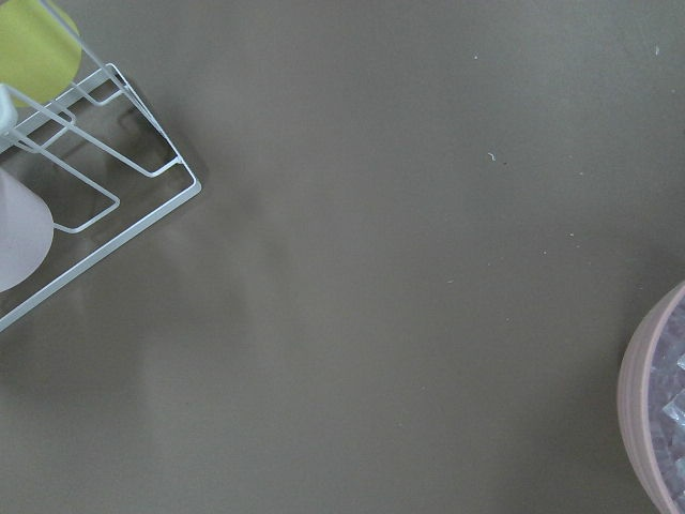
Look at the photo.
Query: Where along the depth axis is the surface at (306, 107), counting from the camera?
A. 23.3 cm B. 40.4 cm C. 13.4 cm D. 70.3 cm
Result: B
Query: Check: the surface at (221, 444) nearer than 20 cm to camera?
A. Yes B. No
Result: B
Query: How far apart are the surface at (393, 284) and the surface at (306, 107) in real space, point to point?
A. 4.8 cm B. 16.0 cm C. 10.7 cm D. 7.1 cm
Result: B
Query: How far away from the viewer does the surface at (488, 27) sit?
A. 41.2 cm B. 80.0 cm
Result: A
